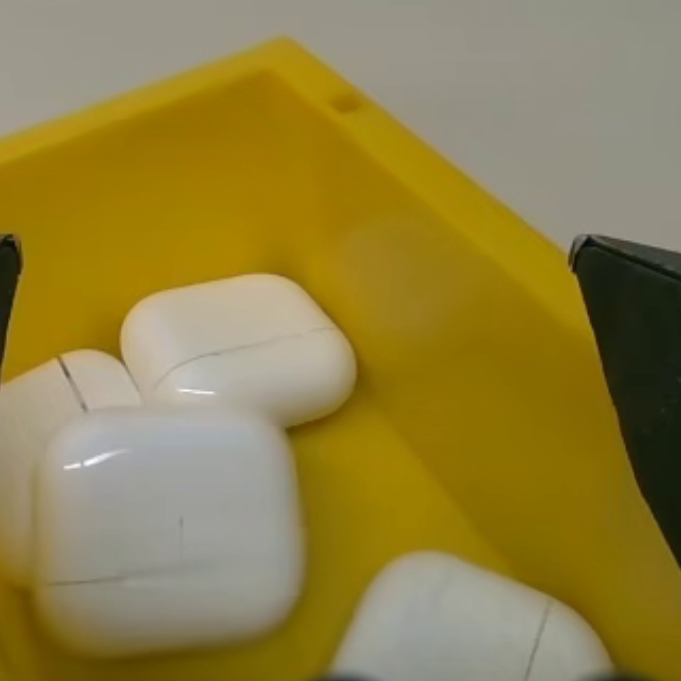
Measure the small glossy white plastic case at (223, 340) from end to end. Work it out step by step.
Actual size ≈ 5.5 cm
Endpoints: (125, 324), (353, 363)
Size in the image = √((353 − 125)² + (363 − 324)²) = 231 px
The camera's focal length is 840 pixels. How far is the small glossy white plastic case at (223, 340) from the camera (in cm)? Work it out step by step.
Depth = focal length × actual size / size in the image = 840 × 5.5 / 231 = 20.0 cm
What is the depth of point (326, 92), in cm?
19.3
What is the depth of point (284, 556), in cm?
16.8
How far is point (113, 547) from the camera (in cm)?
16.2
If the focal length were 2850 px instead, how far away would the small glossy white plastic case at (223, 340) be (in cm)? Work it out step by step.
Depth = focal length × actual size / size in the image = 2850 × 5.5 / 231 = 67.9 cm
